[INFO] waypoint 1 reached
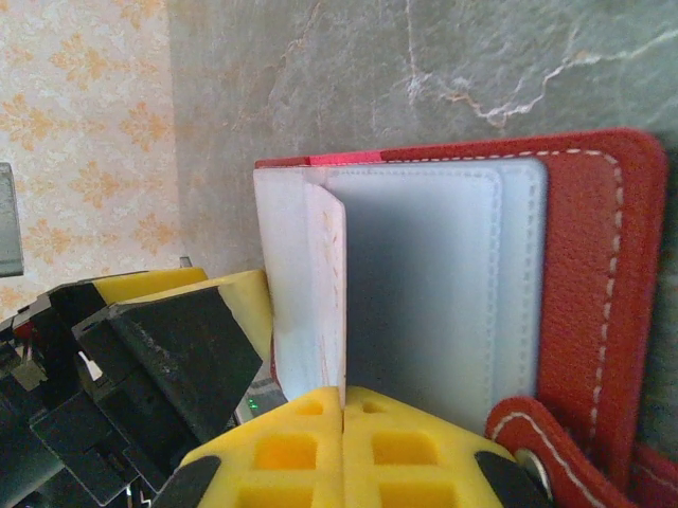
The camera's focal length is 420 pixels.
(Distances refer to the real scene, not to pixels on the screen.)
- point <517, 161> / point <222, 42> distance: 23.0 cm
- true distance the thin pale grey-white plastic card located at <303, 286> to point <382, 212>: 5.8 cm
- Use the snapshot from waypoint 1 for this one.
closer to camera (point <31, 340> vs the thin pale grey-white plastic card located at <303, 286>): the thin pale grey-white plastic card located at <303, 286>
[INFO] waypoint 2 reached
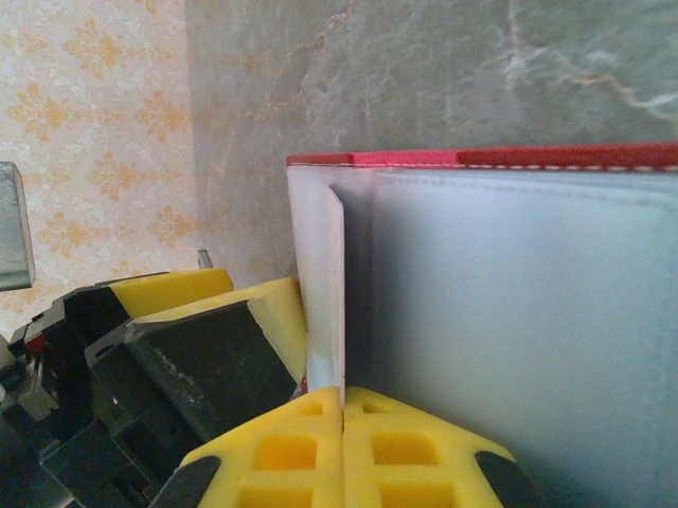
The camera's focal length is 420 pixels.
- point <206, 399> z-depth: 12.4 cm
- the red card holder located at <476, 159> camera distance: 7.6 cm
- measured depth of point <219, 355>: 12.7 cm
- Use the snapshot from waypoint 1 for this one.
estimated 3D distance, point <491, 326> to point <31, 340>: 18.0 cm
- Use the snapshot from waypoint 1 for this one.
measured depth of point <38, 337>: 17.6 cm
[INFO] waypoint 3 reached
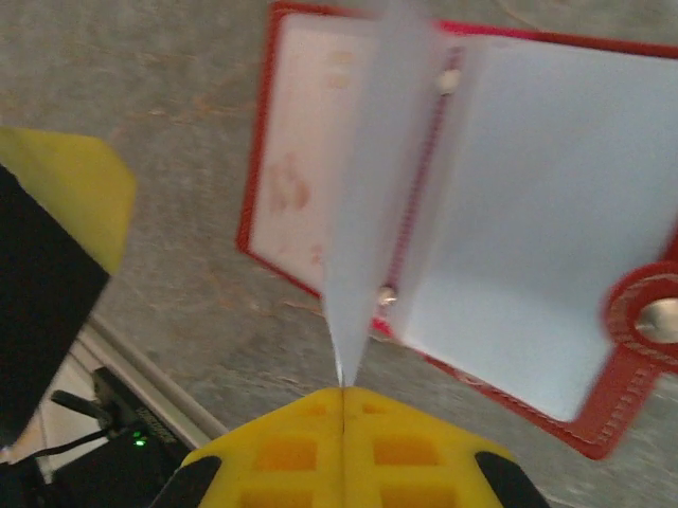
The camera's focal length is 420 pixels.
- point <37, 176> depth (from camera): 8.2 cm
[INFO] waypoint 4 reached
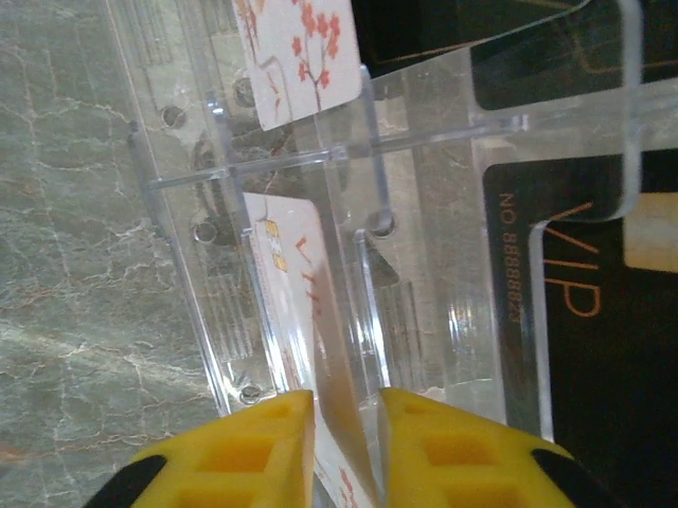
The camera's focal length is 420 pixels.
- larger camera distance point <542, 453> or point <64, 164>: point <64, 164>
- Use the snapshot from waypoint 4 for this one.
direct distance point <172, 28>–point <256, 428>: 11.4 cm
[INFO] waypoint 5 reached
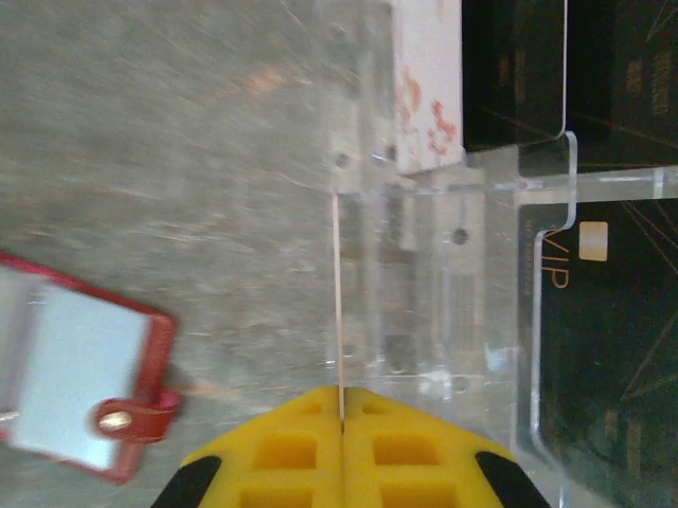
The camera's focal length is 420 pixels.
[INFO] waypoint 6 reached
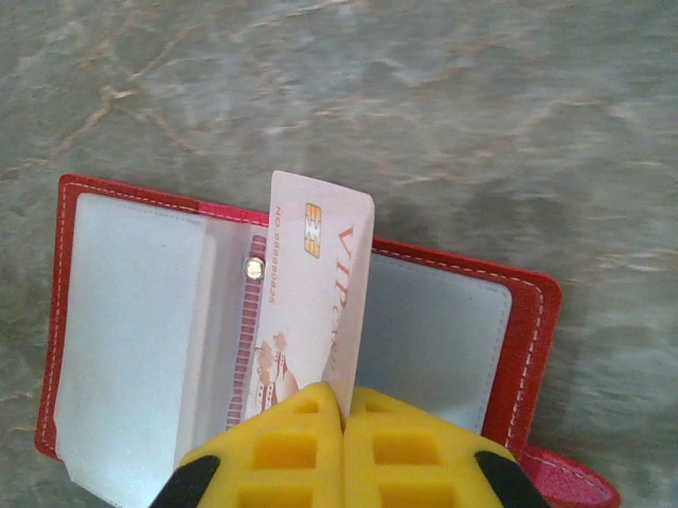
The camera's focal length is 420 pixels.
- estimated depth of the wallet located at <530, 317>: 9.4 cm
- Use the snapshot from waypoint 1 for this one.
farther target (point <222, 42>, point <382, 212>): point <222, 42>
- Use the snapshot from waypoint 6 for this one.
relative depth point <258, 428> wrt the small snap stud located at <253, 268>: -4.3 cm
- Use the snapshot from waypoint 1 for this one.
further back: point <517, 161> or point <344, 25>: point <344, 25>
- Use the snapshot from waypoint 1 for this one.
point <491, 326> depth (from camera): 7.1 cm
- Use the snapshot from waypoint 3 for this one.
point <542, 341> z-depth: 11.5 cm
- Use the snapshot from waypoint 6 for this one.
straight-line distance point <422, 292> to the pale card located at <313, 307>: 2.8 cm
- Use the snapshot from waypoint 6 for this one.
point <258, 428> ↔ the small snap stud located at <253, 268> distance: 5.1 cm
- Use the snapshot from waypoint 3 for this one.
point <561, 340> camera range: 11.3 cm
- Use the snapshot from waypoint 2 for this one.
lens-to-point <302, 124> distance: 16.1 cm
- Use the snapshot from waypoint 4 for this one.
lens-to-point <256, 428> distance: 7.2 cm
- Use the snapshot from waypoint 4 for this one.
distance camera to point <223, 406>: 15.3 cm
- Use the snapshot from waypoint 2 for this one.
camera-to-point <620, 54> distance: 5.3 cm
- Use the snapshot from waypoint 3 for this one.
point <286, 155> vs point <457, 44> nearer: point <457, 44>
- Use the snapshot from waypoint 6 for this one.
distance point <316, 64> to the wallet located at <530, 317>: 8.5 cm
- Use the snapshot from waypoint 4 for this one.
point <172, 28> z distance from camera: 12.1 cm
